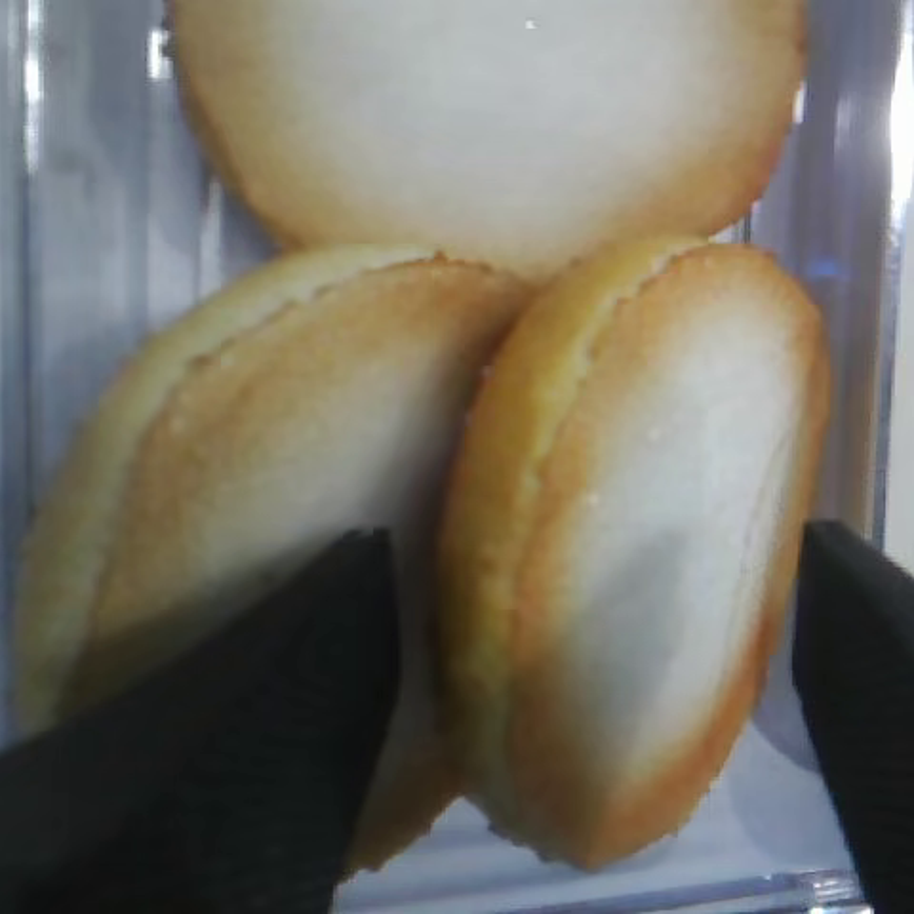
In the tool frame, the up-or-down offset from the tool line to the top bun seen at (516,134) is 58 millimetres up.
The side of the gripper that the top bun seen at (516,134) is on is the left.
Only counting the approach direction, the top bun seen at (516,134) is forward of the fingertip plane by 46 millimetres.
